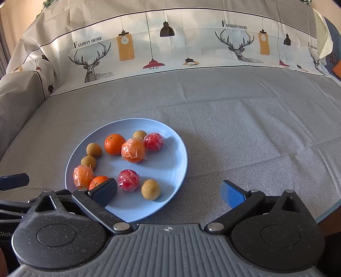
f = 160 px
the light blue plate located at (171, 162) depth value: 24.4 centimeters
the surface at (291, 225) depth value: 4.5 centimeters
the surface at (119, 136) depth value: 25.8 centimeters
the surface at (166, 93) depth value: 39.6 centimeters
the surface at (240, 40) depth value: 52.6 centimeters
